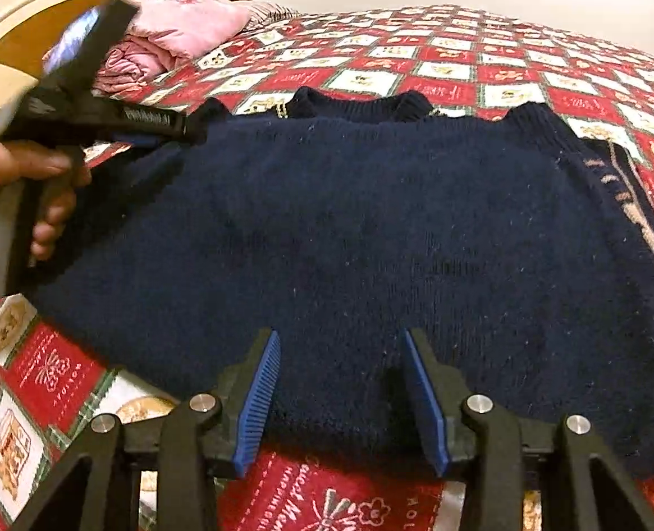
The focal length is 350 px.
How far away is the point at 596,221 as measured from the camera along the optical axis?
0.499 feet

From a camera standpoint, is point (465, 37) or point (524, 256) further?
point (465, 37)

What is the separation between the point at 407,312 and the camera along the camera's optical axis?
0.146 meters

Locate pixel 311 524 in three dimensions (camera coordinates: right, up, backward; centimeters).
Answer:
(-0.7, -10.1, -10.7)

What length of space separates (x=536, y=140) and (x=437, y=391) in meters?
0.229

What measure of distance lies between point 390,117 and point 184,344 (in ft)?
0.831

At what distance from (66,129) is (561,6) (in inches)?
87.72

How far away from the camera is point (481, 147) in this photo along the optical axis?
8.60 inches

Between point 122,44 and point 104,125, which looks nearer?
point 104,125

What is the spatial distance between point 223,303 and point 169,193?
11.6 centimetres

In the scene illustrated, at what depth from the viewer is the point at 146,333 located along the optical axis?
0.159 meters

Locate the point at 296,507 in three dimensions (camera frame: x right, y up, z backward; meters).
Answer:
(-0.013, -0.097, -0.112)

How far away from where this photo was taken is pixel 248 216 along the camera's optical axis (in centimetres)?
20.0

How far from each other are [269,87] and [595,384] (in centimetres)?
46.1

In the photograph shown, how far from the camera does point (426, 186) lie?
0.199 meters

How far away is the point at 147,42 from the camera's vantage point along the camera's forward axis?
2.029 feet

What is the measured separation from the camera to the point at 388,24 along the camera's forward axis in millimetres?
729

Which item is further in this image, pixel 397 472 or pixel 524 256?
pixel 524 256

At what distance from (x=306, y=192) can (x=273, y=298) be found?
75 mm

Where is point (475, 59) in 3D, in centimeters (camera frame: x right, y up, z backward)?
(23.9, 33.0, -44.7)

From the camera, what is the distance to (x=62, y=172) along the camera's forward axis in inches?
6.48

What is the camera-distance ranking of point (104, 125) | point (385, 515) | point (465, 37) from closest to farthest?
point (385, 515)
point (104, 125)
point (465, 37)

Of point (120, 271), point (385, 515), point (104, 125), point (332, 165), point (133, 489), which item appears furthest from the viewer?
point (332, 165)
